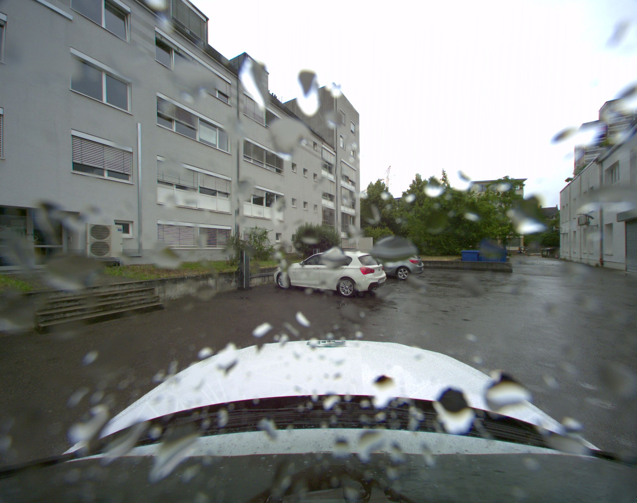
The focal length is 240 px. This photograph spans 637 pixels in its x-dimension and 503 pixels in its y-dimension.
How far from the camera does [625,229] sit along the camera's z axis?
15370mm

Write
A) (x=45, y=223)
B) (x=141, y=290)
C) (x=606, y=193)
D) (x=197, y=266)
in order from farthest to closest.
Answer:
(x=606, y=193) → (x=45, y=223) → (x=197, y=266) → (x=141, y=290)

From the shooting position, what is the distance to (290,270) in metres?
8.82

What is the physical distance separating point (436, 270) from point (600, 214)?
1598cm

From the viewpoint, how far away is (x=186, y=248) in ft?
42.2

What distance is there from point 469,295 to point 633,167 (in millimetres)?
17289

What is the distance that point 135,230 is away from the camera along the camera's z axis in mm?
10757

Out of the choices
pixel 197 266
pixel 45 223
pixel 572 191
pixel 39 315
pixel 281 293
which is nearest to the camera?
pixel 39 315

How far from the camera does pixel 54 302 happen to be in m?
4.74

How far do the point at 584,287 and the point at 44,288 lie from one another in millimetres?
15940

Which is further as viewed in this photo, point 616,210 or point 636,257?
point 616,210

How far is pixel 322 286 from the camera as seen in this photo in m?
8.10

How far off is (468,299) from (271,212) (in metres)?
14.8

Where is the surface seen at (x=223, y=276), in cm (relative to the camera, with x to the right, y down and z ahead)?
(-351, 92, 838)

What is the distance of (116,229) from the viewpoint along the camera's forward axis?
9.67 m

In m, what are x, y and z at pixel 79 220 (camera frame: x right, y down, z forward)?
(-9.44, -1.14, 9.24)

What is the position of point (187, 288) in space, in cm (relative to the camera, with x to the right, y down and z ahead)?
(-414, 117, 730)

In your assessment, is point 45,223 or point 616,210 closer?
point 45,223

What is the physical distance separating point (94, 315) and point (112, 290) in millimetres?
949

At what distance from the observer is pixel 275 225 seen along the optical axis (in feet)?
61.0

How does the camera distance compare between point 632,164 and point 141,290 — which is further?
point 632,164

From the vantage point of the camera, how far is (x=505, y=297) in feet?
24.4

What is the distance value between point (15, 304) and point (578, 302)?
12.9m
